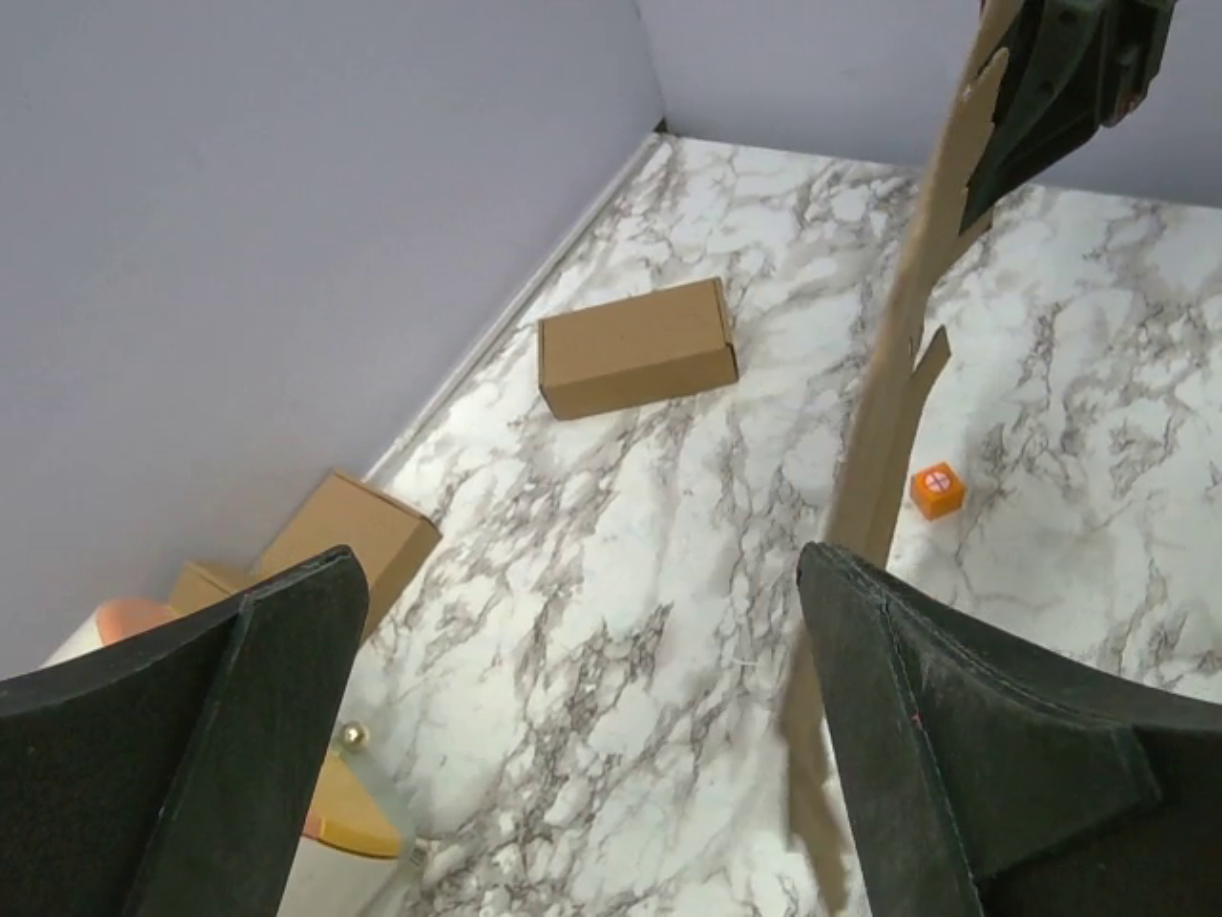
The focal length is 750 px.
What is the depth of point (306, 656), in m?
0.120
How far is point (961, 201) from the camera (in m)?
0.371
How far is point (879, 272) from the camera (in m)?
0.736
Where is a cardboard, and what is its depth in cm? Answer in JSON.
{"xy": [205, 583], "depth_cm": 60.2}
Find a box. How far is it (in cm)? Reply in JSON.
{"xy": [659, 344], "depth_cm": 68.9}
